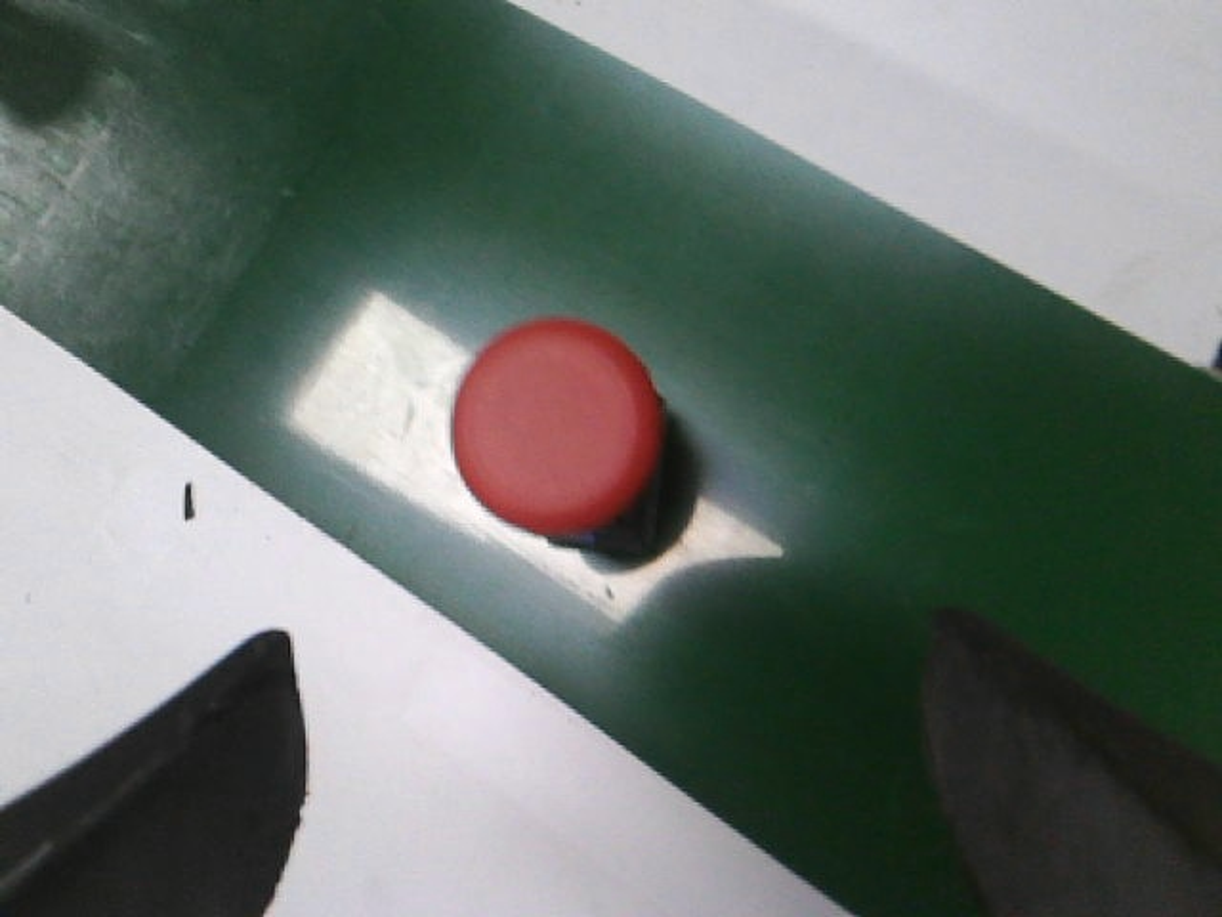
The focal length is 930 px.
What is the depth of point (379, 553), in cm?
23.3
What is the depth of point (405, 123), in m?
0.248
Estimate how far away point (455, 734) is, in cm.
29.4
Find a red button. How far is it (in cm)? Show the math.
Position in the image: (558, 409)
Endpoints: (510, 522), (606, 331)
Size in the image = √((606 - 510)² + (522 - 331)²) = 214 px
Physical size ≈ 3.7 cm
Depth = focal length · physical size / size in the image = 930 · 3.7 / 214 = 16.1 cm
